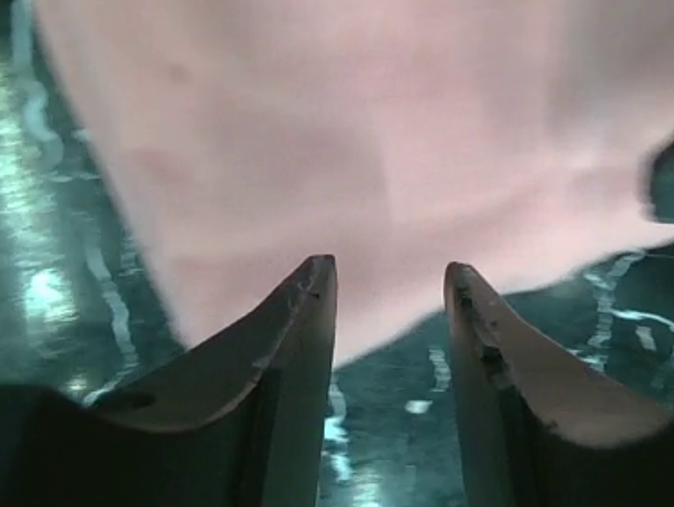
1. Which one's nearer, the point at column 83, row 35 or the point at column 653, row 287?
point at column 83, row 35
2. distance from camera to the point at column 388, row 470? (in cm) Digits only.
25.3
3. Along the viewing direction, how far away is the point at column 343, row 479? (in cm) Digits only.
25.0
